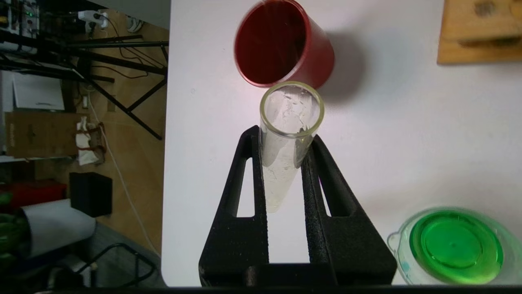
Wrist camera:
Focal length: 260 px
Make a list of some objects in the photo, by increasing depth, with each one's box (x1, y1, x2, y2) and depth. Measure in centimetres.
1. wooden block: [437, 0, 522, 64], 17.0 cm
2. clear container with green liquid: [387, 207, 522, 285], 24.9 cm
3. red plastic cup: [234, 0, 334, 89], 29.6 cm
4. black metal stand: [0, 30, 169, 140], 111.5 cm
5. black metal stand: [75, 243, 157, 287], 186.6 cm
6. cardboard box: [4, 111, 88, 158], 190.0 cm
7. black box: [69, 172, 112, 217], 196.3 cm
8. white power adapter: [78, 10, 108, 29], 198.0 cm

